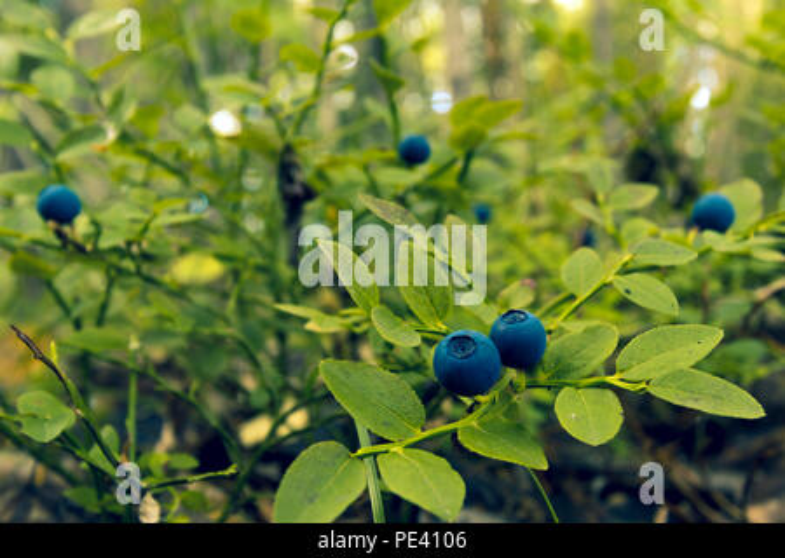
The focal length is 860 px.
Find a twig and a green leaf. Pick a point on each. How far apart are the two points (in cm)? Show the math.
Twig: pixel (70, 393), depth ~ 11.4 cm
Green leaf: pixel (705, 394), depth ~ 9.9 cm
Difference in the image plane ~ 7.9 cm
Depth difference = 11.4 - 9.9 = 1.5 cm
Straight-line distance = sqrt(difference in the image plane**2 + depth difference**2) = sqrt(7.9**2 + 1.5**2) = 8.0 cm
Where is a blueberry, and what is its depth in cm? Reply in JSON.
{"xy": [466, 363], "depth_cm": 9.7}
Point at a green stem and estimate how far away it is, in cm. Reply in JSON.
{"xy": [426, 433], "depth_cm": 9.9}
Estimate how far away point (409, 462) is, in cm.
9.6
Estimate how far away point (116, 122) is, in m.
0.153
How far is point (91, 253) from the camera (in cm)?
14.3
